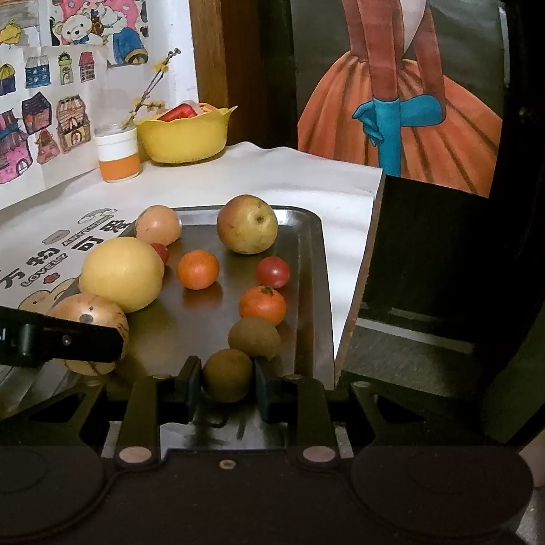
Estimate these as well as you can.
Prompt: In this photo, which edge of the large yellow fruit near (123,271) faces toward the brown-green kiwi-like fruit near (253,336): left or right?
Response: right

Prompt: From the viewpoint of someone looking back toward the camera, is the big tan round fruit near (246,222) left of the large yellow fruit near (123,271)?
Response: yes

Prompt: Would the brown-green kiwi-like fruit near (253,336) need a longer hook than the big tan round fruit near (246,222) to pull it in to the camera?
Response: no

